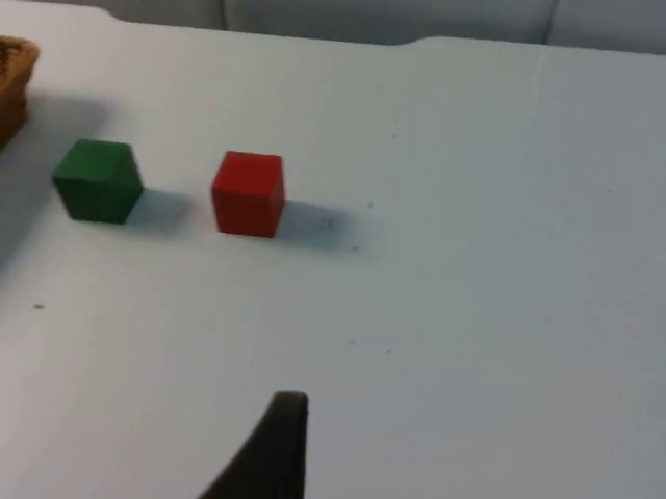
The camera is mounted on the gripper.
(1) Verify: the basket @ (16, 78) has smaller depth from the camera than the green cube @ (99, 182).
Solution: nope
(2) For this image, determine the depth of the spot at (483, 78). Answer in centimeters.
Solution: 69.8 centimeters
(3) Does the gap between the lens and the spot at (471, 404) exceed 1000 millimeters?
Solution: nope
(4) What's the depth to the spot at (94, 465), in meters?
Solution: 0.410 meters
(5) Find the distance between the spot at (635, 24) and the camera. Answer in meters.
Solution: 0.749 meters
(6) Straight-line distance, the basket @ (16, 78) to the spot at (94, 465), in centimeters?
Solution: 38.5 centimeters
